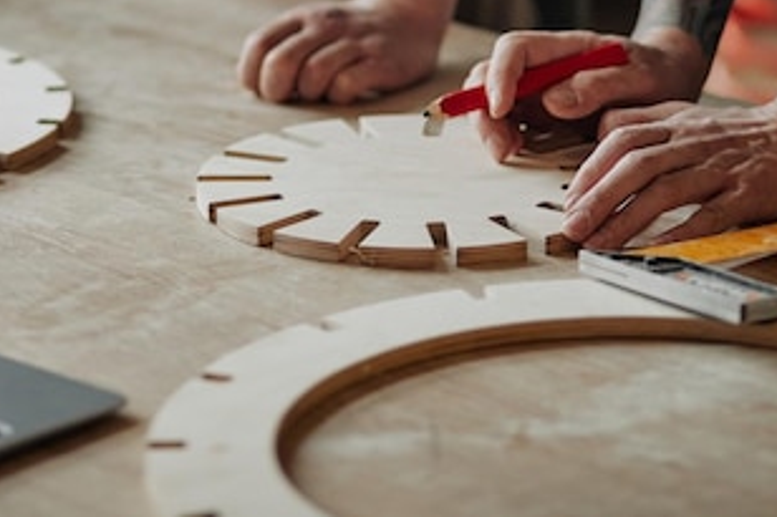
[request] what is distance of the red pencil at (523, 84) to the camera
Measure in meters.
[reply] Estimated at 1.993 meters.
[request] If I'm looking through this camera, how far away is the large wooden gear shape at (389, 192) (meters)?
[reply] Around 1.917 meters.
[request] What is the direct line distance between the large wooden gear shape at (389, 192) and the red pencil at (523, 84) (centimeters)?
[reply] approx 12.3 centimeters
